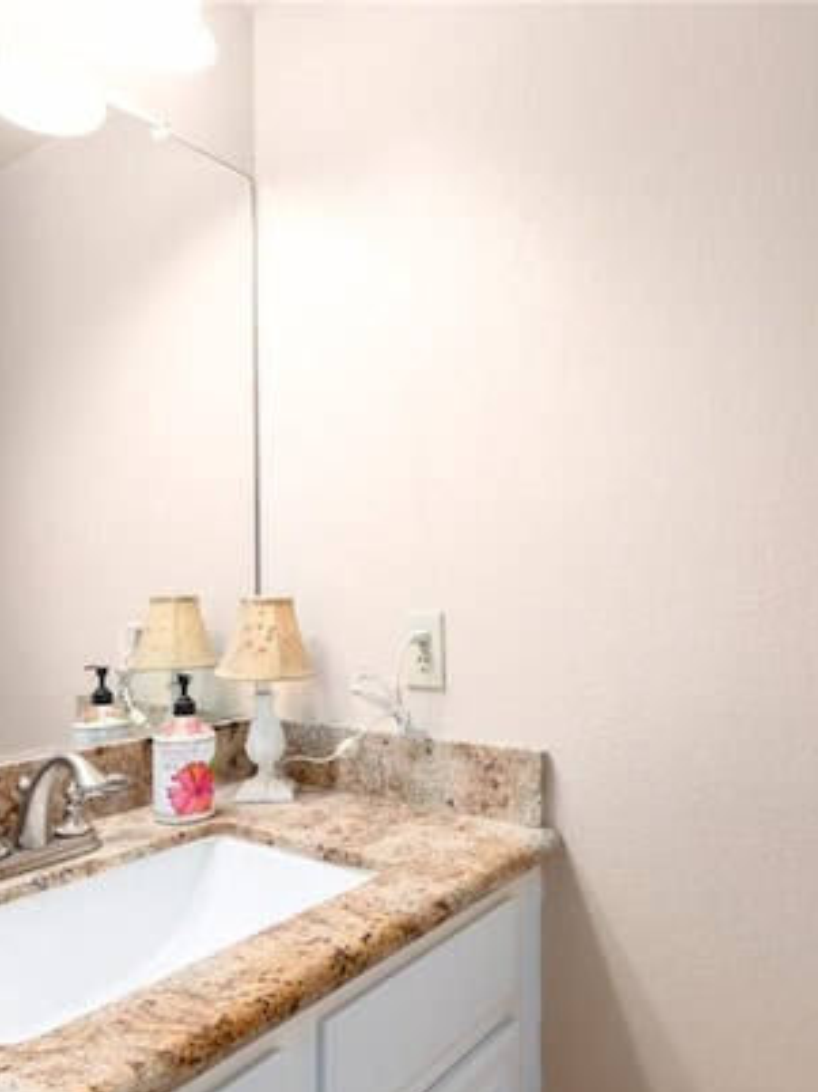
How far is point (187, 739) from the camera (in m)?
1.194
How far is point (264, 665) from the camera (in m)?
1.283
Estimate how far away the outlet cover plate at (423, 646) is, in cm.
124.9
